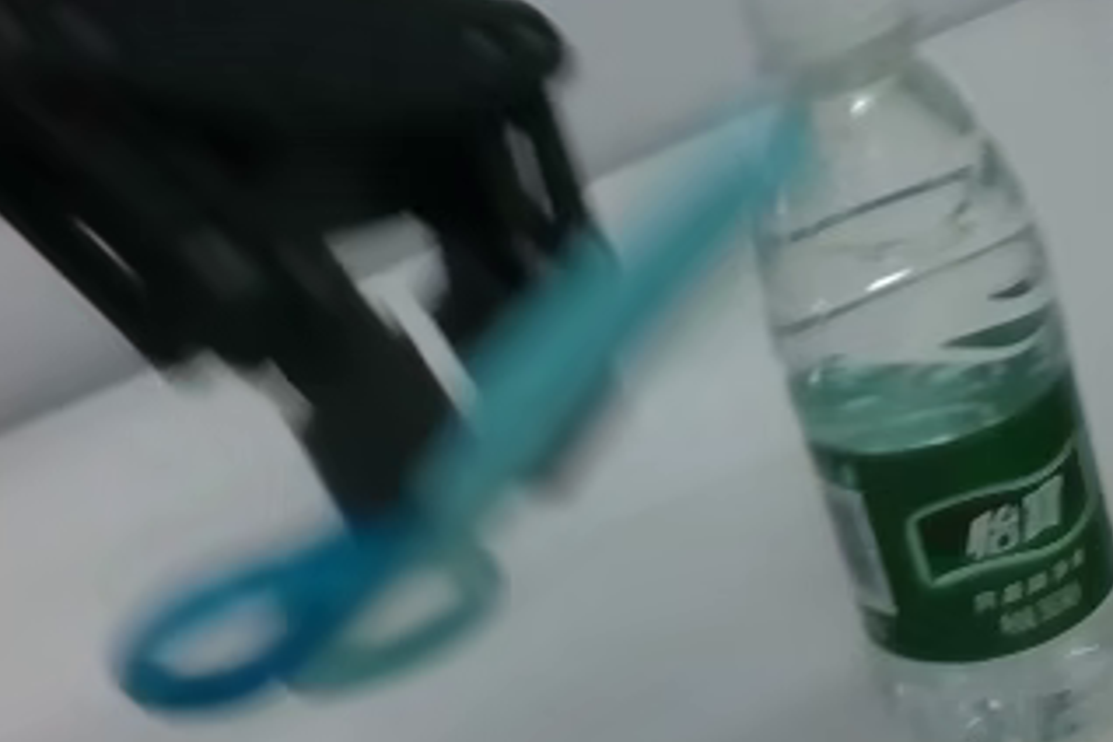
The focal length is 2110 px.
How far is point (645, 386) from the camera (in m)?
0.686
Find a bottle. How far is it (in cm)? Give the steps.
Position in the image: (901, 257)
Edge pixels: (788, 375), (1056, 308)
Apparent span = √((1056 - 788)² + (375 - 308)²) = 276 px
Physical span ≈ 5.6 cm
Distance = focal length × physical span / apparent span = 2110 × 5.6 / 276 = 42.8 cm
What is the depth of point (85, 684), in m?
0.618
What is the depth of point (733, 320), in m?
0.714
